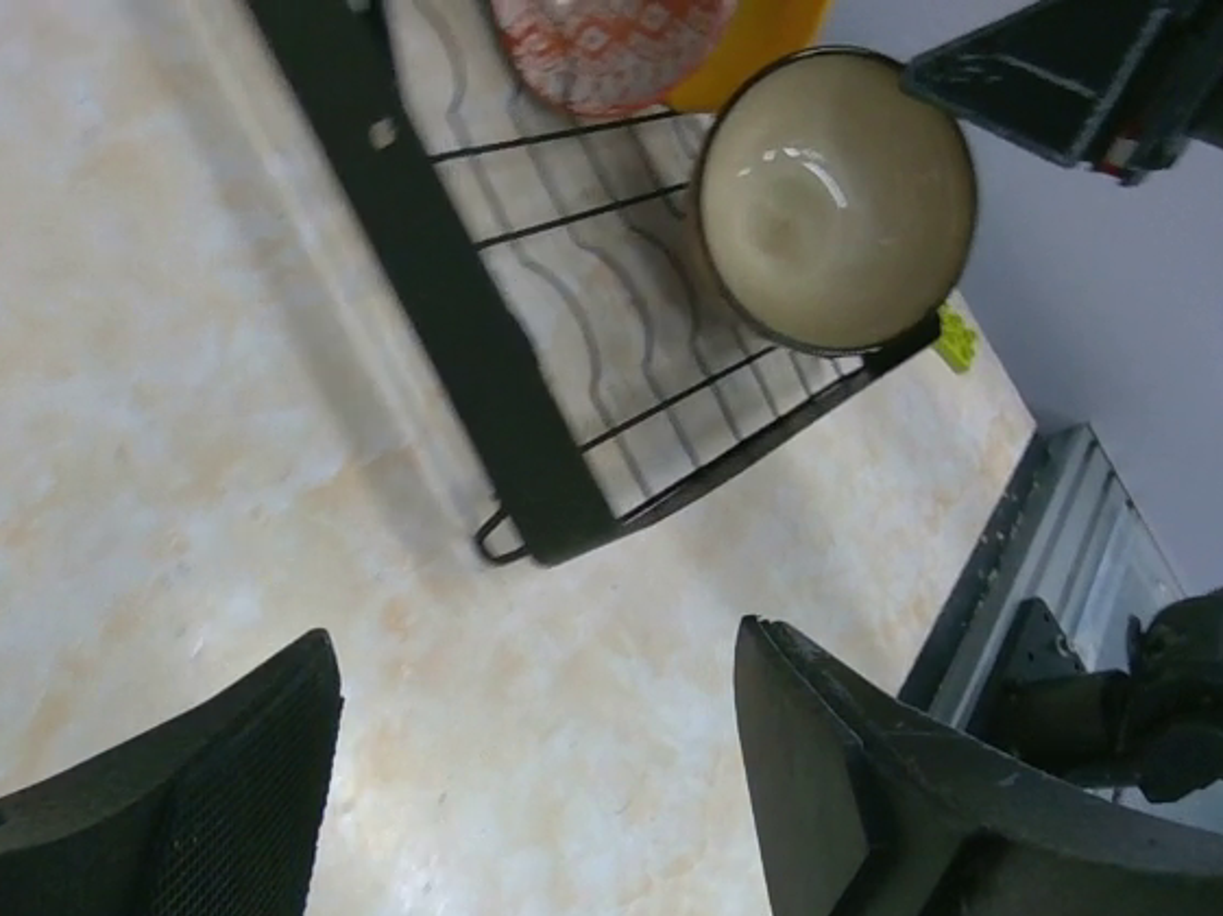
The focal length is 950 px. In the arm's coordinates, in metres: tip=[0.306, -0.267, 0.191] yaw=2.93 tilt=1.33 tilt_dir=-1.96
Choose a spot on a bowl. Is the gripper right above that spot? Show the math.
Bowl: at (831, 169)
Where the gripper would land: (222, 775)
Gap right in the image ≈ 0.198 m
Gap up in the image ≈ 0.260 m
Image right, in the arm's axes = (cos(yaw), sin(yaw)) = (cos(2.93), sin(2.93)) = (-0.978, 0.210)
Image up, in the arm's axes = (-sin(yaw), cos(yaw)) = (-0.210, -0.978)
Move = gap right · image right + gap up · image up = 0.198 · (-0.978, 0.210) + 0.260 · (-0.210, -0.978) = (-0.248, -0.213) m
New position = tip + move = (0.306, -0.267) + (-0.248, -0.213) = (0.058, -0.480) m
Length of the move = √((-0.248)² + (-0.213)²) = 0.327 m
Lined up (within 0.02 m)? 0.327 ≥ 0.02, so no
